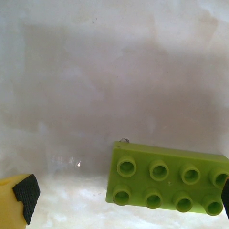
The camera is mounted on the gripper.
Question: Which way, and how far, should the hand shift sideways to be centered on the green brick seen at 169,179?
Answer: 0.021 m right, more or less.

